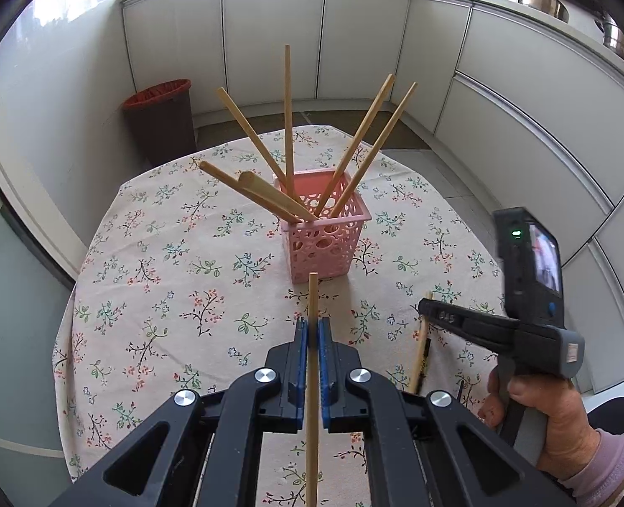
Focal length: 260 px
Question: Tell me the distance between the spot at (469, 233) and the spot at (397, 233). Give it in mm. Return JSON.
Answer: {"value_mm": 132}

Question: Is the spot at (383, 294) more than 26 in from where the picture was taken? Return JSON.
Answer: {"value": false}

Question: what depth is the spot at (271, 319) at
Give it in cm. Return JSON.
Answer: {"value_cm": 26.1}

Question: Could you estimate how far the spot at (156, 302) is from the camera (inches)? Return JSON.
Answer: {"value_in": 10.2}

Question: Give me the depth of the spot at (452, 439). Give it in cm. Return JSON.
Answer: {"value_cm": 4.5}

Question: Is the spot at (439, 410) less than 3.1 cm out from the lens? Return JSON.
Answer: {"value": false}

